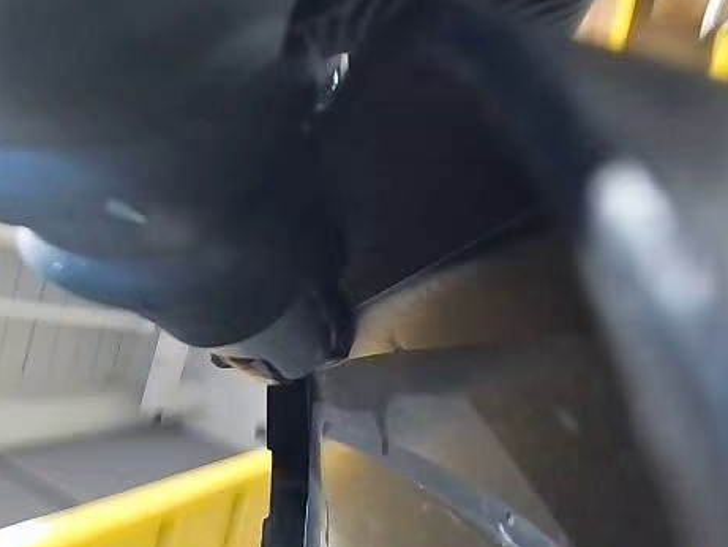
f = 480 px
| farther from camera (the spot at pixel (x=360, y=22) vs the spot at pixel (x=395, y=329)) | The spot at pixel (x=395, y=329). |
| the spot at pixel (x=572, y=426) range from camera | 0.07 metres. |
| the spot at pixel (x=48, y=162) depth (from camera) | 0.06 metres. |
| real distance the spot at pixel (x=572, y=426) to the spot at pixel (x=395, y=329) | 0.03 metres. |
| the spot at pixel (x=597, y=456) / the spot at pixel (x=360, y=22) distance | 0.07 metres. |
